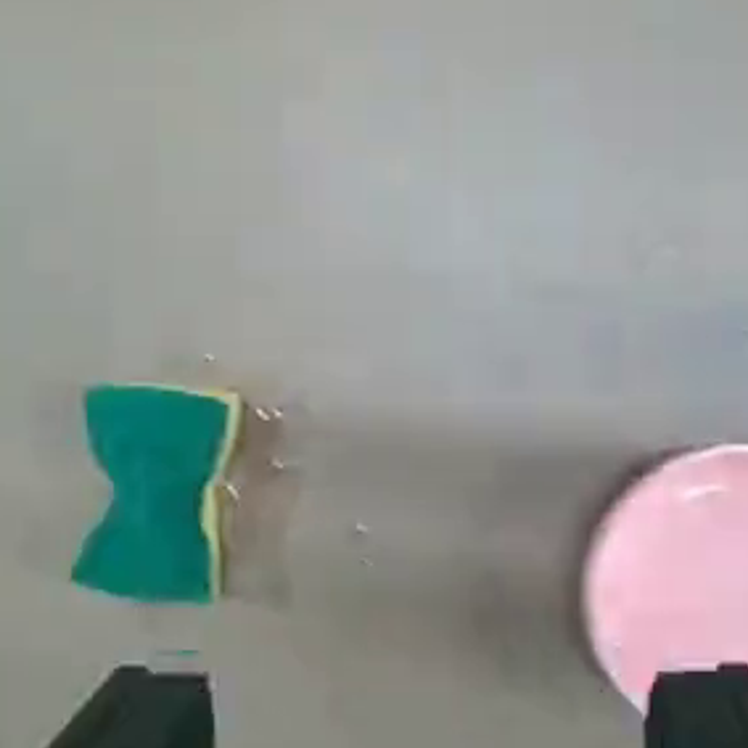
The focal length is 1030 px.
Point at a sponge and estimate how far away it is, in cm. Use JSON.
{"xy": [162, 440], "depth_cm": 48.6}
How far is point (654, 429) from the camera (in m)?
0.497
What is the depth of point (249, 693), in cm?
51.0
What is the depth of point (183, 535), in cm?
49.0
